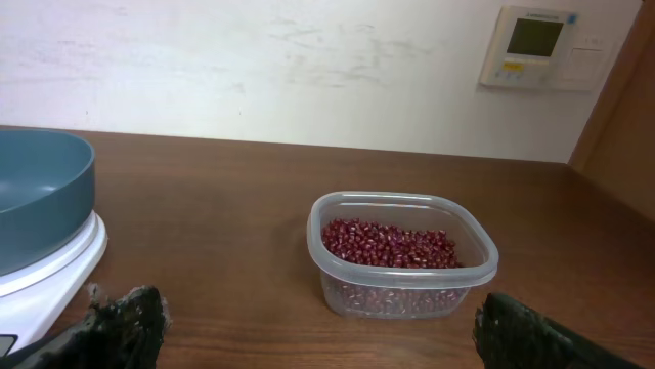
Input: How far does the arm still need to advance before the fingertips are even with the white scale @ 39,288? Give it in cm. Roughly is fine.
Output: 13 centimetres
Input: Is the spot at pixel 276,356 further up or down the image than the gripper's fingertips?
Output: Down
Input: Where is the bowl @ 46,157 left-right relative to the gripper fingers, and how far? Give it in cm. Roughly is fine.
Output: 28 centimetres to the left
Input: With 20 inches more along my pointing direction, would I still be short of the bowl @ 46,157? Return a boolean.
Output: False
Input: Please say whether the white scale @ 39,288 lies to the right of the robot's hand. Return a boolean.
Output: False
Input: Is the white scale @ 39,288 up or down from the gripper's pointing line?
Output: Down
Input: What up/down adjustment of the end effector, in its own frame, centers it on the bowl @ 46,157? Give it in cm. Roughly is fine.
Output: 4 centimetres down
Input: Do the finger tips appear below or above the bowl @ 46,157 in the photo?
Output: Below
